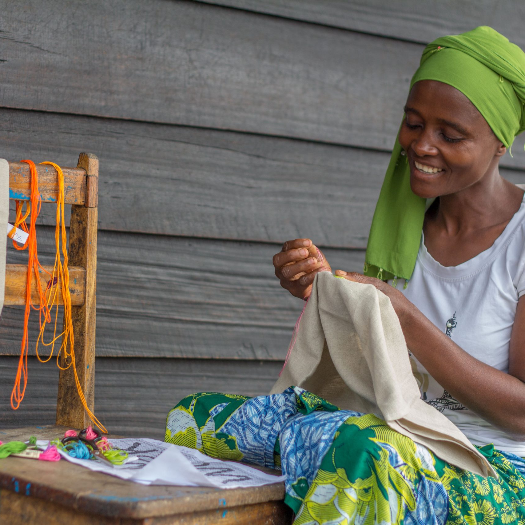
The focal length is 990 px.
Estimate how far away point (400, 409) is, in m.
1.422
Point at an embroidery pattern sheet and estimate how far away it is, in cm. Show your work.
Position in the image: (175, 466)
Opposite edges: (37, 443), (283, 479)
Span in the image = sqrt((283 - 37)^2 + (479 - 443)^2) = 249 px
True span: about 34.7 cm
Depth = focal length * true span / span in the image = 990 * 34.7 / 249 = 138.0 cm
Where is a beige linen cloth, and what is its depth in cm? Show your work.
Position in the image: (369, 368)
Opposite edges: (307, 304), (484, 476)
Span in the image = sqrt((484 - 307)^2 + (476 - 304)^2) = 247 px
True span: about 37.6 cm
Depth = focal length * true span / span in the image = 990 * 37.6 / 247 = 150.7 cm
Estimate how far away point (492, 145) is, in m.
1.723
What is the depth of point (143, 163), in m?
2.028
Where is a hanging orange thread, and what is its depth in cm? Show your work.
Position in the image: (47, 296)
Opposite edges: (43, 162), (103, 432)
Span in the image = sqrt((103 - 43)^2 + (432 - 162)^2) = 277 px
True span: about 45.3 cm
Depth = focal length * true span / span in the image = 990 * 45.3 / 277 = 161.9 cm
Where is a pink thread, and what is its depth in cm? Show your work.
Position in the image: (294, 335)
Opposite edges: (279, 377), (309, 296)
Span in the image = sqrt((309 - 279)^2 + (377 - 296)^2) = 86 px
True span: about 14.3 cm
Depth = focal length * true span / span in the image = 990 * 14.3 / 86 = 164.6 cm
